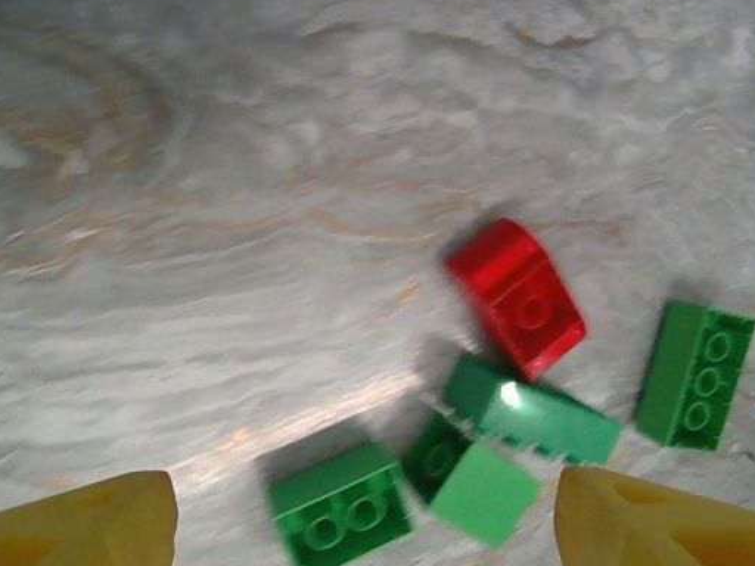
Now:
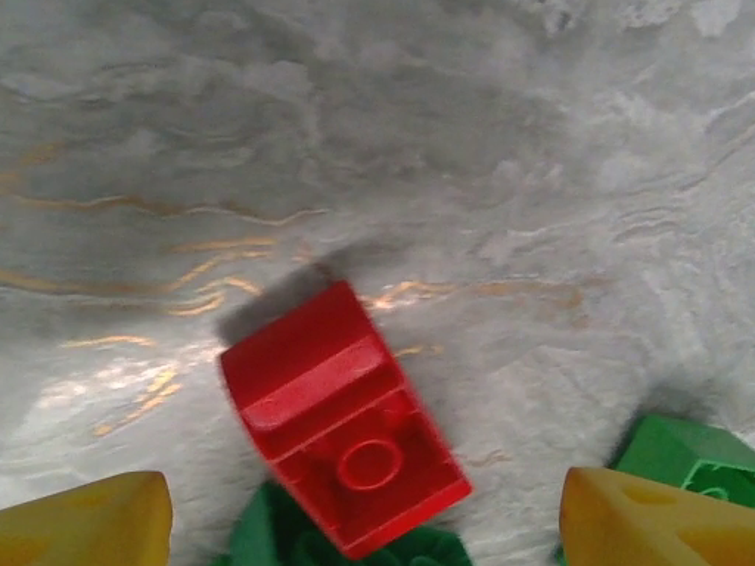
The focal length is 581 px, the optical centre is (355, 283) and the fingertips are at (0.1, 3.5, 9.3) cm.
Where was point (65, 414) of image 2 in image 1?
[360, 309]
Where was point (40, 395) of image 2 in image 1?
[349, 297]
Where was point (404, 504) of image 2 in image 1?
[554, 337]
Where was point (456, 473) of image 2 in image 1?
[579, 317]
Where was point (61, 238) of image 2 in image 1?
[366, 204]
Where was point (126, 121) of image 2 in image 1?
[398, 143]
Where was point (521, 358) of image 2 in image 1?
[593, 267]
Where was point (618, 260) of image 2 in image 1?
[635, 204]
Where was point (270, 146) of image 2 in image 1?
[461, 151]
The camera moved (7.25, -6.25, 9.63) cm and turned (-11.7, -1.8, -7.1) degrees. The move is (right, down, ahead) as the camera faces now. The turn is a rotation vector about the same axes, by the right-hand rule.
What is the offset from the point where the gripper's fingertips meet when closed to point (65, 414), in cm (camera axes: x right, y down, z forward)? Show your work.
Match in image 1: (360, 309)
Lens distortion: small
Without the rotation = (360, 309) rotated by (11.7, 1.8, 7.1) degrees = (383, 191)
Parallax in x = 383 - 65 = 318 px
Pixels from centre = 383 - 355 = 28 px
Depth = (focal length * move right - pixels from centre * move ahead) / parallax = (581 * 7.25 - 28 * 9.63) / 318 = (4212.25 - 269.64) / 318 = 3942.61 / 318 = 12.4 cm
Right of the camera = (x - centre x) * depth / focal length = (65 - 355) * 12.4 / 581 = -6.2 cm
Down from the camera = (y - centre y) * depth / focal length = (414 - 283) * 12.4 / 581 = 2.8 cm
Offset = (right, down, depth) - fingertips = (-6.2, 2.8, 12.4) - (0.1, 3.5, 9.3) = (-6.3, -0.7, 3.1) cm
Is that point where the fingertips would close? no
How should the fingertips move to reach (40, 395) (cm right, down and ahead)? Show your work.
Match in image 1: (349, 297)
Lens distortion: small
Without the rotation = (349, 297) rotated by (11.7, 1.8, 7.1) degrees = (373, 178)
Parallax in x = 373 - 40 = 333 px
Pixels from centre = 373 - 355 = 18 px
Depth = (focal length * move right - pixels from centre * move ahead) / parallax = (581 * 7.25 - 18 * 9.63) / 333 = (4212.25 - 173.34) / 333 = 4038.91 / 333 = 12.1 cm
Right of the camera = (x - centre x) * depth / focal length = (40 - 355) * 12.1 / 581 = -6.6 cm
Down from the camera = (y - centre y) * depth / focal length = (395 - 283) * 12.1 / 581 = 2.3 cm
Offset = (right, down, depth) - fingertips = (-6.6, 2.3, 12.1) - (0.1, 3.5, 9.3) = (-6.7, -1.2, 2.8) cm
Is that point where the fingertips would close? no
